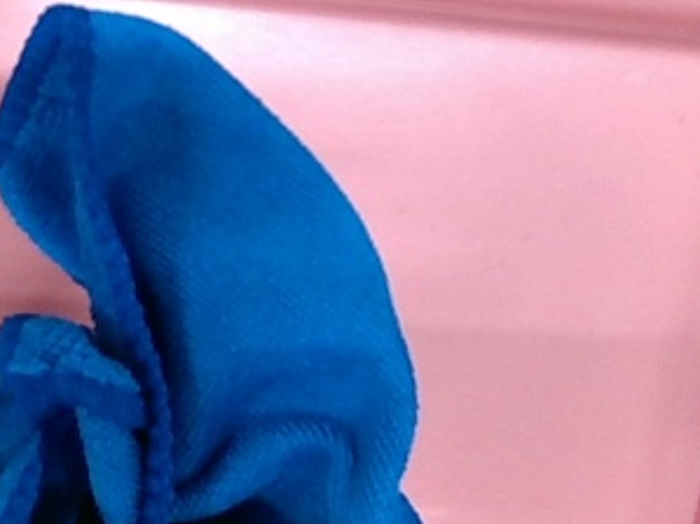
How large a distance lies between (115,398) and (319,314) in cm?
3.5

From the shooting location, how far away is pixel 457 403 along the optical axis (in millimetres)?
329

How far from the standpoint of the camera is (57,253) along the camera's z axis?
0.452 ft

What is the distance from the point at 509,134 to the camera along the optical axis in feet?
1.007

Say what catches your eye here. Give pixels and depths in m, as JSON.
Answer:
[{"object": "blue cloth", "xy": [202, 349], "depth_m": 0.134}]

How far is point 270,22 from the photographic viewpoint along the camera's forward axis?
0.280 m

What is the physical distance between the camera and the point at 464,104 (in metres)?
0.301

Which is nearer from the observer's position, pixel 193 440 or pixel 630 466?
pixel 193 440

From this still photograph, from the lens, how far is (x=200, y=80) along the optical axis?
142 mm

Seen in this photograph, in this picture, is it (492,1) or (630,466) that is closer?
(492,1)

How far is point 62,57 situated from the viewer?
13.3cm

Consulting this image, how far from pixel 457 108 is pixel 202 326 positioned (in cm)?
18.5

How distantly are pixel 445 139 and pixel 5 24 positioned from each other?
14.5cm

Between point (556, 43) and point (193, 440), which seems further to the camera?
point (556, 43)

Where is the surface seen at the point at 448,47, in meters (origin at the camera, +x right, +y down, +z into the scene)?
(0.031, -0.069, 0.294)

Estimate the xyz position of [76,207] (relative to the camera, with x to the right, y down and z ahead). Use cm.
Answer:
(-4.1, -0.8, 13.2)

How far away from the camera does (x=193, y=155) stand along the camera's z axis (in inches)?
5.47

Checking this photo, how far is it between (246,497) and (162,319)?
0.031 metres
